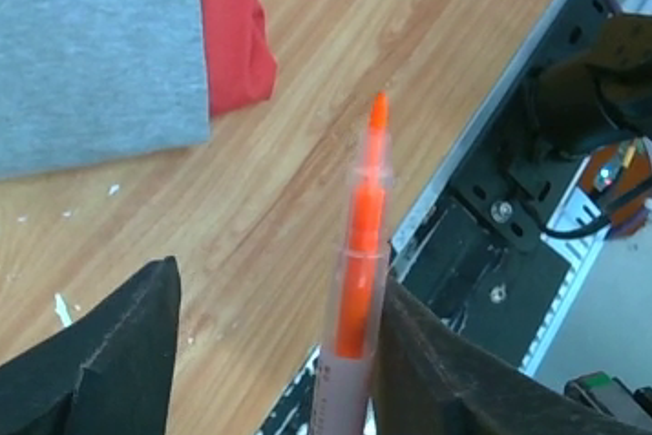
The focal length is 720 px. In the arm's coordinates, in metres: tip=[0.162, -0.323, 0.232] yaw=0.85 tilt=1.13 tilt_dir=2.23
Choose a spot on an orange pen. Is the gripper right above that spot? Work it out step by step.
Orange pen: pixel (360, 280)
Where the gripper would land: (268, 280)
Offset right in the picture ≈ 0.002 m
Offset up in the picture ≈ -0.002 m
Picture right, in the arm's axes = (cos(yaw), sin(yaw)) = (cos(0.85), sin(0.85)) = (0.660, 0.751)
Picture up, in the arm's axes = (-sin(yaw), cos(yaw)) = (-0.751, 0.660)
Move = offset right · picture right + offset up · picture up = 0.002 · (0.660, 0.751) + (-0.002) · (-0.751, 0.660) = (0.003, 0.000) m
Goal = tip + move = (0.162, -0.323) + (0.003, 0.000) = (0.165, -0.323) m
Distance to move = √(0.003² + 0.000²) = 0.003 m
Lined up (within 0.02 m)? 0.003 < 0.02, so yes
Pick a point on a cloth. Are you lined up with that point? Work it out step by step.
Cloth: pixel (243, 70)
Where the gripper would land: (268, 280)
Offset right in the picture ≈ 0.057 m, ignoring height (the point only appears left of the landing spot because of the viewpoint)
Offset up in the picture ≈ 0.126 m
Picture right, in the arm's axes = (cos(yaw), sin(yaw)) = (cos(0.85), sin(0.85)) = (0.660, 0.751)
Picture up, in the arm's axes = (-sin(yaw), cos(yaw)) = (-0.751, 0.660)
Move = offset right · picture right + offset up · picture up = 0.057 · (0.660, 0.751) + 0.126 · (-0.751, 0.660) = (-0.057, 0.126) m
Goal = tip + move = (0.162, -0.323) + (-0.057, 0.126) = (0.105, -0.197) m
Distance to move = √((-0.057)² + 0.126²) = 0.138 m
Lined up (within 0.02 m)? 0.138 ≥ 0.02, so no
